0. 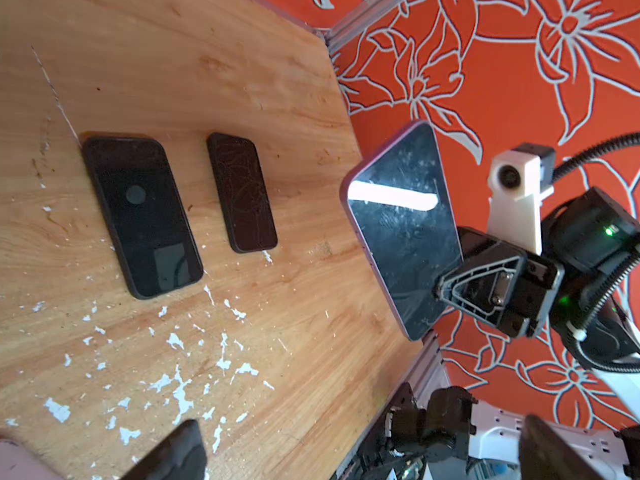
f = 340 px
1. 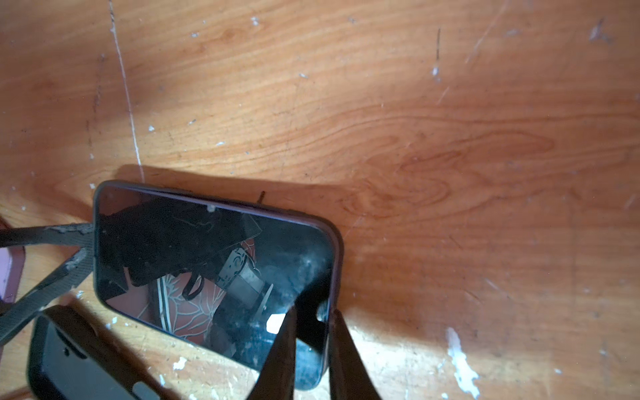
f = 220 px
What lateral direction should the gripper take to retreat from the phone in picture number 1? Right.
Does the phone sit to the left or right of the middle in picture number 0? Left.
